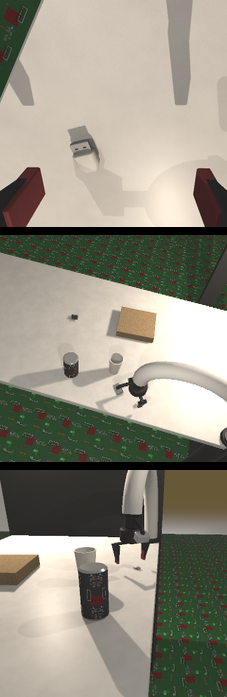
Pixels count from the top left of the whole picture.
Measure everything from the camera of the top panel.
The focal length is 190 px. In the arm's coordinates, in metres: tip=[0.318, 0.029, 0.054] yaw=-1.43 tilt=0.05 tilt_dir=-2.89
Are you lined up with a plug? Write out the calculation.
Plug: pixel (85, 155)
Spot straight below the gripper: (122, 148)
Error right in the picture: about -0.026 m
Error up in the picture: about 0.000 m
Picture right, in the arm's axes = (cos(yaw), sin(yaw)) = (cos(-1.43), sin(-1.43)) = (0.140, -0.990)
Picture up, in the arm's axes = (-sin(yaw), cos(yaw)) = (0.990, 0.140)
Move = error right * picture right + error up * picture up = -0.026 * (0.140, -0.990) + 0.000 * (0.990, 0.140) = (-0.004, 0.026) m
Goal = tip + move = (0.318, 0.029) + (-0.004, 0.026) = (0.314, 0.055) m
Length of the move = sqrt((-0.004)^2 + 0.026^2) = 0.026 m
Lined up (within 0.02 m)? 0.026 >= 0.02, so no
